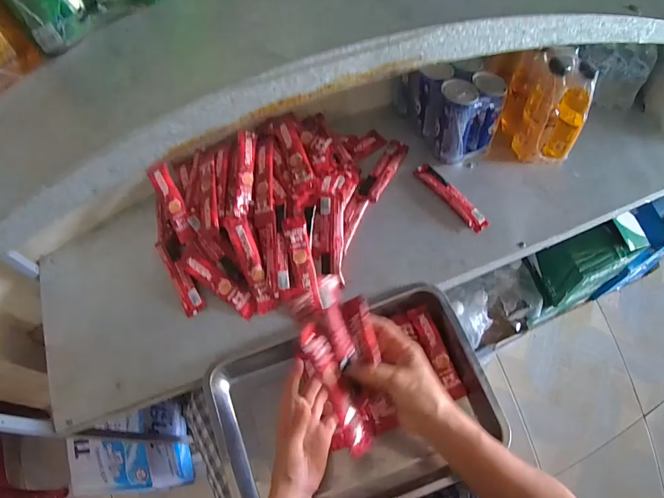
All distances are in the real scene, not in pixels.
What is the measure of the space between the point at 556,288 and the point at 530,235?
0.377 metres

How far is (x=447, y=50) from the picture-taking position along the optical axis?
200 mm

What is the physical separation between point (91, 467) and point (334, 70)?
1.006 metres

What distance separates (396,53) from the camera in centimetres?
19.4

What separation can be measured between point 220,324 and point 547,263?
0.747 m

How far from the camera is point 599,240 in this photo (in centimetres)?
75.5

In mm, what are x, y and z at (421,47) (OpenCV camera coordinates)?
(50, -109, 195)

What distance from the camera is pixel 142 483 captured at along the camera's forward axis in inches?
28.93

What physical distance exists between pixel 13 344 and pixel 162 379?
59.1cm

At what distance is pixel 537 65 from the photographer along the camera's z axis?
51.4 cm

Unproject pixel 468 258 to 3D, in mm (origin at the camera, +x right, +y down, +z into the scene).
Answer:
(199, 8, 574)

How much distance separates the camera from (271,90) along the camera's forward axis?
18.8 centimetres

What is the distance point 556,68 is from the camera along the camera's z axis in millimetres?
468

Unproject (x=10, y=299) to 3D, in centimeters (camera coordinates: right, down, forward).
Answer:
(-76.1, 8.2, 74.4)

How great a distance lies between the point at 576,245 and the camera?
2.486ft

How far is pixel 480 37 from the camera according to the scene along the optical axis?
0.199m

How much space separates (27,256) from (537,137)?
92.1cm
